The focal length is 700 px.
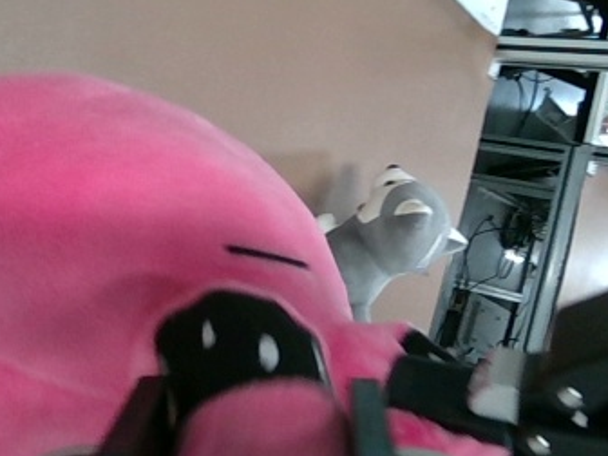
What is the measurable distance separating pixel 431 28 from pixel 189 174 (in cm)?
90.4

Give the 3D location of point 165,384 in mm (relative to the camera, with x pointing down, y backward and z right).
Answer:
(34, -158, -31)

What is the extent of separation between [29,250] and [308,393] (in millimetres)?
78

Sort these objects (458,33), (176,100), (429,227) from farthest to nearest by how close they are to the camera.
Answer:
(458,33) > (429,227) > (176,100)

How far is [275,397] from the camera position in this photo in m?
0.154

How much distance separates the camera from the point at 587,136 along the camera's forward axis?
1698mm

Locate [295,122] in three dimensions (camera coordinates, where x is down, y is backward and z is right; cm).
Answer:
(-12.5, -81.8, -1.0)

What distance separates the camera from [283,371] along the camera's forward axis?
0.158 m

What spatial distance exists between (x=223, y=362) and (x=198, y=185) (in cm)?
4.9

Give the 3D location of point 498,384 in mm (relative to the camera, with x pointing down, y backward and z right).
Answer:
(42, -193, 52)

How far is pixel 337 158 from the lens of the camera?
2.941 ft

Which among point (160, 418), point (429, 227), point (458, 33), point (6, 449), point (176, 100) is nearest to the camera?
point (160, 418)

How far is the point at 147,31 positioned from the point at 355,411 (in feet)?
1.816

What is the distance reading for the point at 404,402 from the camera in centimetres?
20.2

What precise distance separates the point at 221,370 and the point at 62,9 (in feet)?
1.603

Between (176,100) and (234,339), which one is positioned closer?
(234,339)

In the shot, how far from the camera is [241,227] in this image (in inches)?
7.28

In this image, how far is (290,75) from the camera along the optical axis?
79.6cm

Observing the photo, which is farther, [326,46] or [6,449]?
[326,46]

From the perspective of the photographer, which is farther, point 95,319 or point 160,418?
point 95,319

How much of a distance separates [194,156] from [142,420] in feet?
0.242

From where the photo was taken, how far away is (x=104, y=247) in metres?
0.178

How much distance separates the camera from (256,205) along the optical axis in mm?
189
